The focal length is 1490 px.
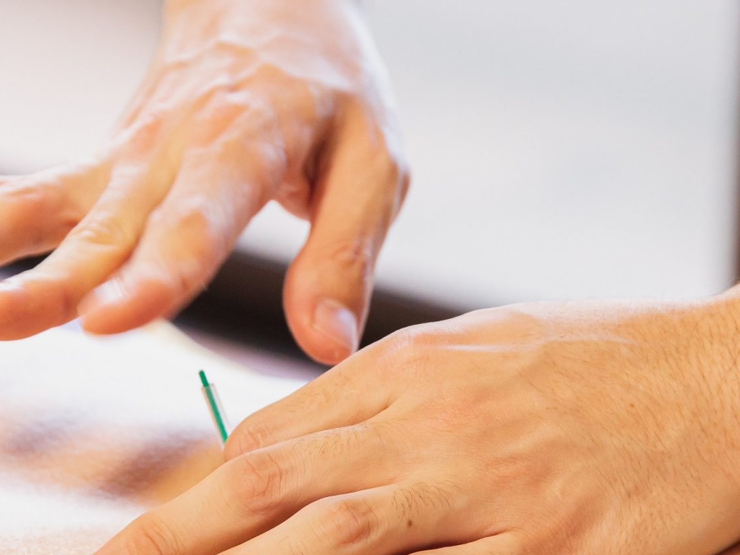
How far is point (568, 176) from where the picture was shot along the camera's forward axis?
2.62 m

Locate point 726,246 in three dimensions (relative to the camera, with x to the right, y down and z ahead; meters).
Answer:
(0.57, -0.05, 2.38)

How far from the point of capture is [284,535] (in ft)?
2.63

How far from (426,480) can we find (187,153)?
363 mm

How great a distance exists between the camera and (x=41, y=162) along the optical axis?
3133mm

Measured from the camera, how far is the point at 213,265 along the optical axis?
40.4 inches

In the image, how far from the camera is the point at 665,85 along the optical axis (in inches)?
96.5

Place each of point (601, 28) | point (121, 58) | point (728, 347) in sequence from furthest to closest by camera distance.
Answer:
point (121, 58)
point (601, 28)
point (728, 347)

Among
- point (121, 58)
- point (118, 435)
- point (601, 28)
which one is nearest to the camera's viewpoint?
point (118, 435)

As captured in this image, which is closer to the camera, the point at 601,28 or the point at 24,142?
the point at 601,28

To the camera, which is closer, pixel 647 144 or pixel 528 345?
pixel 528 345

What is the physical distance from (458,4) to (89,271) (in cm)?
176

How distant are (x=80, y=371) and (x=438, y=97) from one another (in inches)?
66.4

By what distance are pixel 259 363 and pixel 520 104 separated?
2.18ft

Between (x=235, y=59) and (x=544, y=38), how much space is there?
1475 millimetres

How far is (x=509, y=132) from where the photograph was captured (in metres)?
2.68

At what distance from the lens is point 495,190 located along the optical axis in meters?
2.73

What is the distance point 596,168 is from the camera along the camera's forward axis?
2587 mm

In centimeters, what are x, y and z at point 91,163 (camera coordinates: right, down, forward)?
(-20, -8, 109)

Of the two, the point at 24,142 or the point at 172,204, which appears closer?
the point at 172,204

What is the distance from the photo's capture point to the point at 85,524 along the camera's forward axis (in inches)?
36.6

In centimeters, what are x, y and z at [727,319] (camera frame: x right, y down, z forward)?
(22, 3, 90)

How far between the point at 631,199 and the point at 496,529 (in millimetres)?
1786
